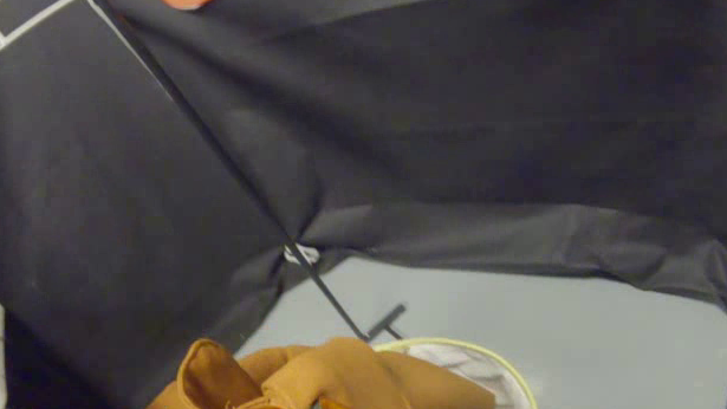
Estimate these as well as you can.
Is the point at [51, 273] nearer the camera than the point at [586, 73], or is it the reverse?
The point at [586, 73].
Work out how far the point at [326, 119] is from the camera's viewpoint.
91.2 cm.
Depth-wise, the point at [494, 109] or the point at [179, 296]: which comes first?
The point at [494, 109].
Compute the norm of the vector from the point at [326, 119] to the point at [586, 73].
61.0 cm.
